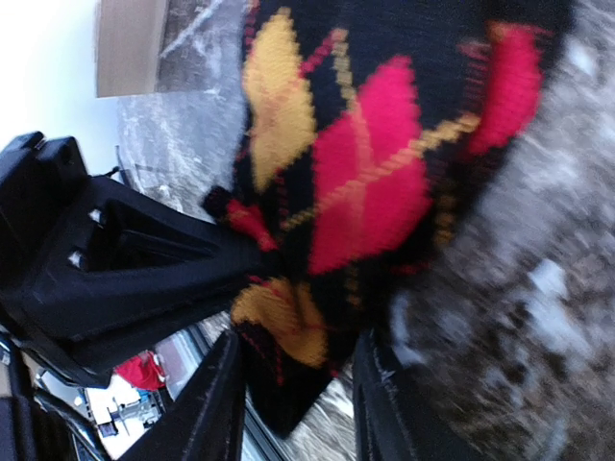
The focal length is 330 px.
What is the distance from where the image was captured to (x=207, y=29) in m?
0.14

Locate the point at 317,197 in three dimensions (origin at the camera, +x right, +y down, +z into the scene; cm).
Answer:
(0.5, -0.8, 8.0)

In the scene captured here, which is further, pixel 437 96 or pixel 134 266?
pixel 134 266

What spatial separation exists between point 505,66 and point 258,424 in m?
0.23

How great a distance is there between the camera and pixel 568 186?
43 mm

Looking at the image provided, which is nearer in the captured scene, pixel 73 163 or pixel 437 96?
pixel 437 96

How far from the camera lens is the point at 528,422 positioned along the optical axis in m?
0.05

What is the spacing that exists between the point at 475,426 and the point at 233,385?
6.1 centimetres

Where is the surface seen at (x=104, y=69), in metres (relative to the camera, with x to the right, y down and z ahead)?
(-0.152, -0.127, 0.207)

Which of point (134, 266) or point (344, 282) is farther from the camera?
point (134, 266)

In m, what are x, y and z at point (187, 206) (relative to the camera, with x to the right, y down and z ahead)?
(-0.075, -0.017, 0.216)

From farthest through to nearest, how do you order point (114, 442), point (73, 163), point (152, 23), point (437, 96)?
point (114, 442)
point (152, 23)
point (73, 163)
point (437, 96)

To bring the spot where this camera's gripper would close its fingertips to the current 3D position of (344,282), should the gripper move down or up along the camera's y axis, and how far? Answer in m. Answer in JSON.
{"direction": "up", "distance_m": 0.017}

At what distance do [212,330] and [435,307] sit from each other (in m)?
0.19

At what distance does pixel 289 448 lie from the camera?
162 mm

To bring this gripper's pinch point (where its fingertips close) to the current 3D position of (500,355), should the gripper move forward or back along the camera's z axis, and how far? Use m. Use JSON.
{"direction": "back", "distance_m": 0.022}

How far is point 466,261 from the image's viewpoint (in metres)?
0.06

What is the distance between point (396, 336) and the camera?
3.30 inches

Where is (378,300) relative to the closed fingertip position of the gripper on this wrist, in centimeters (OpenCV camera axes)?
(2.0, -1.2, 0.4)

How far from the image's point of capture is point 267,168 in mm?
94

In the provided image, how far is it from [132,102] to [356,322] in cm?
41.2

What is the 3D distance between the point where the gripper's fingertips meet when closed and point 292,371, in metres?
0.01

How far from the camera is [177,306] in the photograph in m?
0.10

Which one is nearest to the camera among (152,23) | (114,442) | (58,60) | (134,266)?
(134,266)

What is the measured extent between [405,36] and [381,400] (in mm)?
70

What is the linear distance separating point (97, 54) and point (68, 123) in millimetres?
452

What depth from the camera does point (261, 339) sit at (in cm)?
8.9
